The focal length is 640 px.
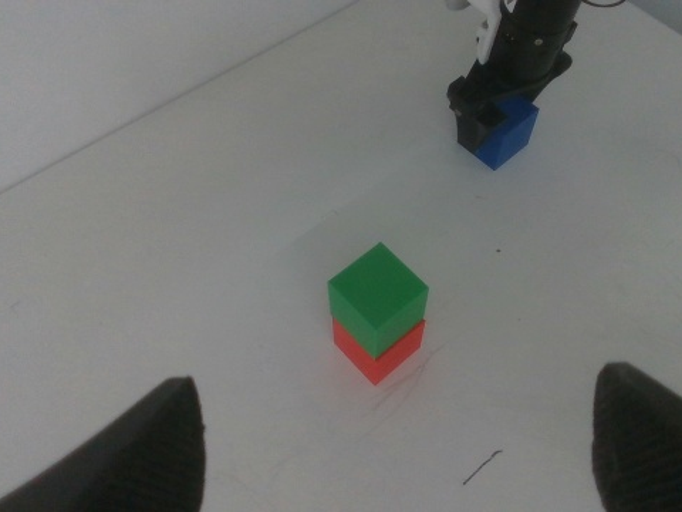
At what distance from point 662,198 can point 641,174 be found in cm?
3.3

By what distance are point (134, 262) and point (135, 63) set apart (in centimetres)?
19.0

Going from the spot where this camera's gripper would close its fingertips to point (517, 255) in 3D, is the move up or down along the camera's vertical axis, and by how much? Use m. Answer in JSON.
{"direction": "up", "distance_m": 0.030}

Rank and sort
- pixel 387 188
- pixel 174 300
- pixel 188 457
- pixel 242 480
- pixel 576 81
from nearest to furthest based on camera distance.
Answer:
pixel 188 457 < pixel 242 480 < pixel 174 300 < pixel 387 188 < pixel 576 81

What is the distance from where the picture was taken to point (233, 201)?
629mm

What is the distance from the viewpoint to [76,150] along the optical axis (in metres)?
0.659

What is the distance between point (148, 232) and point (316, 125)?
0.200 meters

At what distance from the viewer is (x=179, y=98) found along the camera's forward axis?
70.4 cm

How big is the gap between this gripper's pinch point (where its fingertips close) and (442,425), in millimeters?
396

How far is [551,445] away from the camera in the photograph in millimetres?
480

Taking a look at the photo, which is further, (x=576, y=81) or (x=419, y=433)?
(x=576, y=81)

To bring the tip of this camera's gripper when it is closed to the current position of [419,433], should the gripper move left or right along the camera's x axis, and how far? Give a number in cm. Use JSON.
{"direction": "right", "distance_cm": 4.8}

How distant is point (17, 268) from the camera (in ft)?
1.975

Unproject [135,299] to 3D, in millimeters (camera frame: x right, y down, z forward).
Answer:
(-178, 38, 577)

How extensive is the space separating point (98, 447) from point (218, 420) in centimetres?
43.5

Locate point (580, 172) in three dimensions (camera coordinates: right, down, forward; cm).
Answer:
(23.5, -8.2, 61.8)

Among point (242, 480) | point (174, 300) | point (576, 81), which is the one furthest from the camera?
point (576, 81)

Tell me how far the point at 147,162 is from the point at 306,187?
16.3 cm

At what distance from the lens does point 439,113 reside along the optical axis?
2.211 feet

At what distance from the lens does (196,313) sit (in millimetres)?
565

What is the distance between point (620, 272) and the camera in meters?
0.556

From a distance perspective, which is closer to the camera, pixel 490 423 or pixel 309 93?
pixel 490 423

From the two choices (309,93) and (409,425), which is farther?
(309,93)

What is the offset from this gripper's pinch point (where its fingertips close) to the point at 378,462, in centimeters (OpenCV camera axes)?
(1.6, 12.7, 36.6)

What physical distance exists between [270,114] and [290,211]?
12.9 centimetres

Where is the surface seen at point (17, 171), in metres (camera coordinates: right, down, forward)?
(-0.304, -0.080, 0.635)

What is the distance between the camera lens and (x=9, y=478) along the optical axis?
0.498 meters
